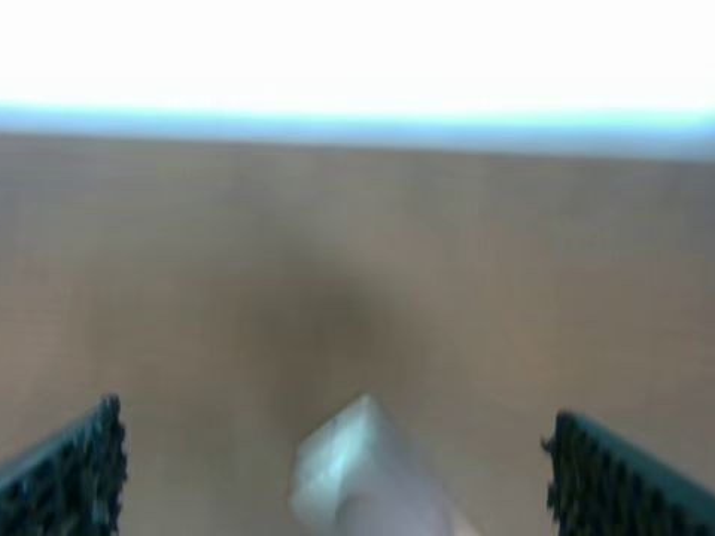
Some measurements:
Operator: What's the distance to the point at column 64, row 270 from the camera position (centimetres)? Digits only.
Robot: 46
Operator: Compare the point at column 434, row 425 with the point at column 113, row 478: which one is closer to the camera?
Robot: point at column 113, row 478
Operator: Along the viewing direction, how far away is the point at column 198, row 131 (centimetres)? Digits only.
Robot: 59
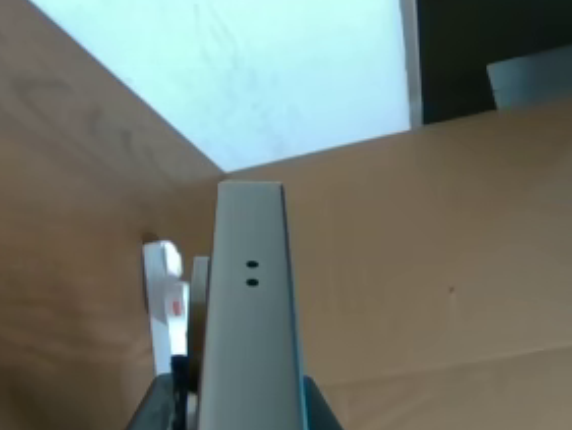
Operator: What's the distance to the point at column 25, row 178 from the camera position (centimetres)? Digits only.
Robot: 57
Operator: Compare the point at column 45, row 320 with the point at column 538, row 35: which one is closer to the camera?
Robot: point at column 45, row 320
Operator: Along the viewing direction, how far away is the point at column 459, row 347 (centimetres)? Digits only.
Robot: 108
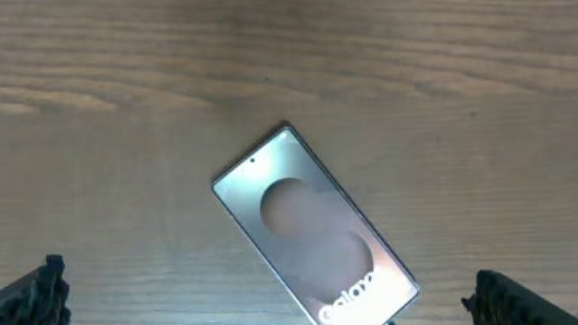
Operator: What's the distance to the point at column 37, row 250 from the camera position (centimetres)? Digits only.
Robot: 34
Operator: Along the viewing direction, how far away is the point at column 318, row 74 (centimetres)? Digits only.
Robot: 37
